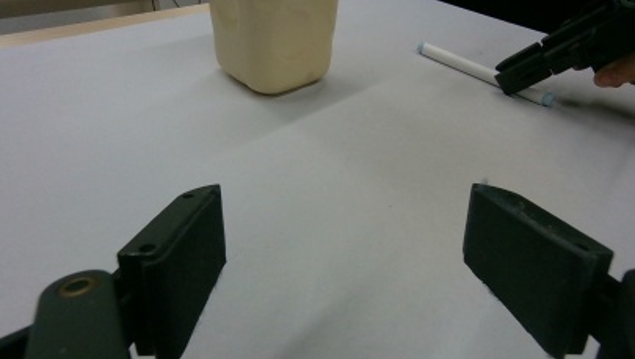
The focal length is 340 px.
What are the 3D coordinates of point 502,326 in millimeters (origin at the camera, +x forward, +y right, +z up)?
(154, 85, -67)

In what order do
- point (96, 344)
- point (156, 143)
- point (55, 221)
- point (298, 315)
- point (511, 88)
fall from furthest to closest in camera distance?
point (511, 88), point (156, 143), point (55, 221), point (298, 315), point (96, 344)

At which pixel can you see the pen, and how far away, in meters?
(464,63), 0.355 meters

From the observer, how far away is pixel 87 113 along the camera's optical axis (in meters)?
0.248

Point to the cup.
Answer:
(273, 35)

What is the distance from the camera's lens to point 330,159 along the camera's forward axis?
233 mm

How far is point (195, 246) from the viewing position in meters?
0.079

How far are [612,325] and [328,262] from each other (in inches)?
4.74

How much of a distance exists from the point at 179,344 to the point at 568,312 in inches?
3.16

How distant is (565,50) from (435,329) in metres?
0.265

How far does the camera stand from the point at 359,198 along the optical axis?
0.208 metres

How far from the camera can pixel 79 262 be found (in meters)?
0.159

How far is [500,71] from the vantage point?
32.6 cm

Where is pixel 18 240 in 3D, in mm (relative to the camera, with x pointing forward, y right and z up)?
(165, -146, -30)

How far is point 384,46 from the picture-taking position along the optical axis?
1.303ft

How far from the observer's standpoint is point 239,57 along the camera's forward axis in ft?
0.882

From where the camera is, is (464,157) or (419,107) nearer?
(464,157)

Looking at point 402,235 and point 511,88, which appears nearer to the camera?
point 402,235
